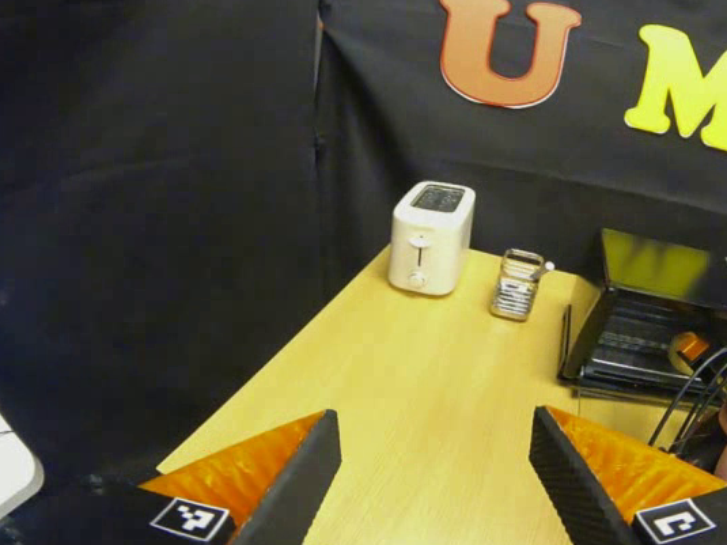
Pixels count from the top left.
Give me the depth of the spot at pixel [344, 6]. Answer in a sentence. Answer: The estimated depth of the spot at pixel [344, 6] from the camera is 77.8 cm.
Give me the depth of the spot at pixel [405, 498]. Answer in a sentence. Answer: The estimated depth of the spot at pixel [405, 498] from the camera is 37.2 cm.
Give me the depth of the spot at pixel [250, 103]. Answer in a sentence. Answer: The estimated depth of the spot at pixel [250, 103] from the camera is 73.9 cm.
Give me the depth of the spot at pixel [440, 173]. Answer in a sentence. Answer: The estimated depth of the spot at pixel [440, 173] from the camera is 91.0 cm.
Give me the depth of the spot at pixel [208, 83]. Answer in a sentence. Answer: The estimated depth of the spot at pixel [208, 83] from the camera is 64.3 cm.
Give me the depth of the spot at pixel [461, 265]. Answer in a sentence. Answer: The estimated depth of the spot at pixel [461, 265] from the camera is 74.5 cm.
